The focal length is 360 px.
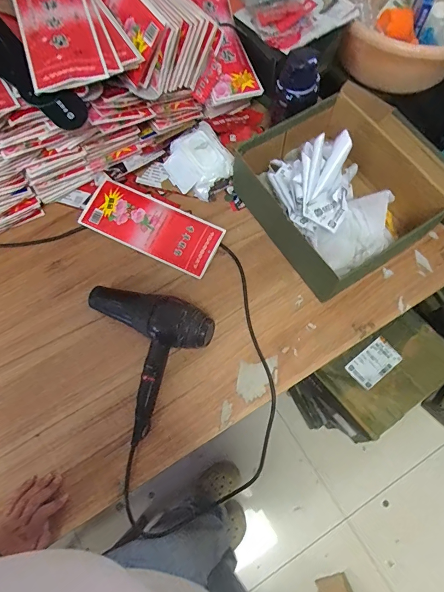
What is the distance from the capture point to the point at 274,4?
2.445 feet

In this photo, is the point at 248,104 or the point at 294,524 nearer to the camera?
the point at 248,104

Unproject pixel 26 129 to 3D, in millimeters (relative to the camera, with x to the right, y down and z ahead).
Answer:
(-339, -288, 618)

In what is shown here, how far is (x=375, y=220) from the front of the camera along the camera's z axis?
0.615m

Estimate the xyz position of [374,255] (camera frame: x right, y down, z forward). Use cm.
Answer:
(26.1, -7.0, 61.0)

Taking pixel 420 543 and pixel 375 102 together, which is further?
pixel 420 543

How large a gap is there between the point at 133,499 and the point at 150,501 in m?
0.058

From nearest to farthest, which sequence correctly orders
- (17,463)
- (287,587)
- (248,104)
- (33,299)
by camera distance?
(17,463)
(33,299)
(248,104)
(287,587)

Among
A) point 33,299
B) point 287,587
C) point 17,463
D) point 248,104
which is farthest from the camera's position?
point 287,587

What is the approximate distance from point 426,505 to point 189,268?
1.171 meters

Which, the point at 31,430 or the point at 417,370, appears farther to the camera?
the point at 417,370

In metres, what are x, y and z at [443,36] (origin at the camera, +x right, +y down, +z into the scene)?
(0.563, -0.660, 0.907)

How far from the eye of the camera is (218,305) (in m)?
0.703

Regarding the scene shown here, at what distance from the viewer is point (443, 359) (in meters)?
0.864

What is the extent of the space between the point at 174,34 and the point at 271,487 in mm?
1316

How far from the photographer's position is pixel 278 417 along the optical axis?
1.279 meters

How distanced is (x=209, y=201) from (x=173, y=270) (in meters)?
0.174

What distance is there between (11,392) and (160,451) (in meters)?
0.302

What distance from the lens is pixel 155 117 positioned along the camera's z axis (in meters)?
0.746

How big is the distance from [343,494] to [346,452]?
135 millimetres

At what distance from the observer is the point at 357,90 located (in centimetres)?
73.3

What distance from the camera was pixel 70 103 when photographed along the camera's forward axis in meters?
0.615

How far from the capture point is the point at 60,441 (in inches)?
24.81
